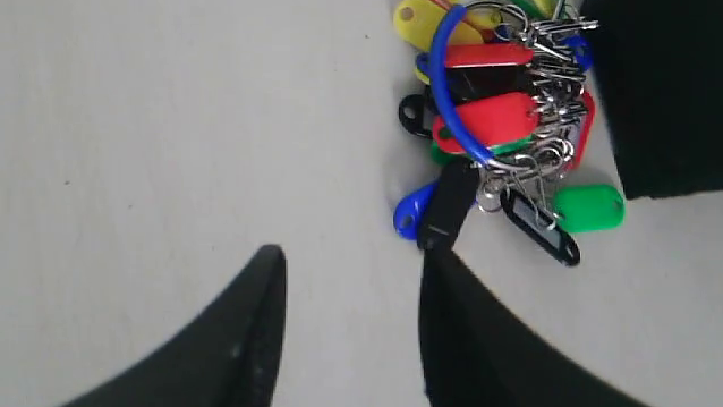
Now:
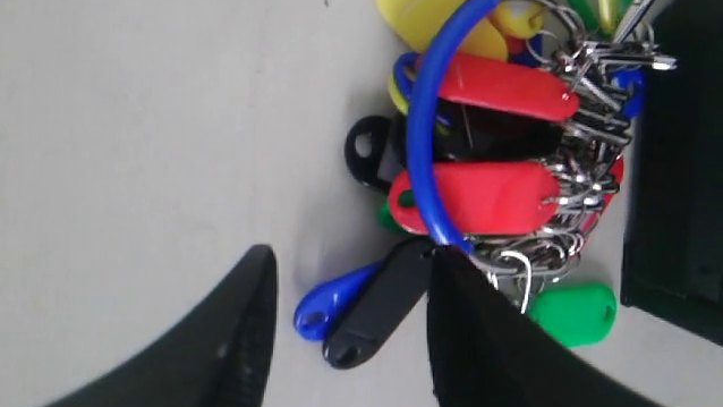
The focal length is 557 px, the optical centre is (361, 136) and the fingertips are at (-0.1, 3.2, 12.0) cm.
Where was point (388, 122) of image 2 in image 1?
[421, 96]
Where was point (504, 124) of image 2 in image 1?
[492, 77]
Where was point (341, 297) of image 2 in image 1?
[419, 204]
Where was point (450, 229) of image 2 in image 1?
[476, 145]
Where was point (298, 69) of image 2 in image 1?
[359, 74]
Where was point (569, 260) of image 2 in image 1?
[565, 159]
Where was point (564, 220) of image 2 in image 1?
[553, 133]
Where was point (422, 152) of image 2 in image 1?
[444, 99]
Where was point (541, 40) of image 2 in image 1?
[504, 29]
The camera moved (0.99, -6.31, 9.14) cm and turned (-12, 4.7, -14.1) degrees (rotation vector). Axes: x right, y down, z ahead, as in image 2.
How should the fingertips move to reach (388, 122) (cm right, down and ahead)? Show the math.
Same point in image 1: (421, 96)
Lens distortion: small
Corrected for the turn = (421, 96) rotated by (12, -4.7, 14.1) degrees = (399, -12)
Parallax in y = -12 - 122 = -134 px
Pixels from centre = -12 - 136 = -148 px
Depth = (focal length × move down - pixels from centre × move ahead) / parallax = (557 × (-6.31) - (-148) × 9.14) / (-134) = (-3514.67 - (-1352.72)) / (-134) = -2161.95 / (-134) = 16.1 cm
Right of the camera = (x - centre x) × depth / focal length = (388 - 361) × 16.1 / 557 = 0.8 cm
Down from the camera = (y - centre y) × depth / focal length = (122 - 136) × 16.1 / 557 = -0.4 cm
Offset = (right, down, depth) - fingertips = (0.8, -0.4, 16.1) - (-0.1, 3.2, 12.0) = (0.9, -3.6, 4.1) cm
Between the fingers? no
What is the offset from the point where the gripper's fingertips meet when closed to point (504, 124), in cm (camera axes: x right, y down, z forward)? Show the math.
Same point in image 1: (492, 77)
Lens distortion: small
Corrected for the turn = (492, 77) rotated by (12, -4.7, 14.1) degrees = (474, -13)
Parallax in y = -13 - 124 = -137 px
Pixels from centre = -13 - 136 = -149 px
Depth = (focal length × move down - pixels from centre × move ahead) / parallax = (557 × (-6.31) - (-149) × 9.14) / (-137) = (-3514.67 - (-1361.86)) / (-137) = -2152.81 / (-137) = 15.7 cm
Right of the camera = (x - centre x) × depth / focal length = (504 - 361) × 15.7 / 557 = 4.0 cm
Down from the camera = (y - centre y) × depth / focal length = (124 - 136) × 15.7 / 557 = -0.3 cm
Offset = (right, down, depth) - fingertips = (4.0, -0.3, 15.7) - (-0.1, 3.2, 12.0) = (4.1, -3.5, 3.7) cm
Between the fingers? no
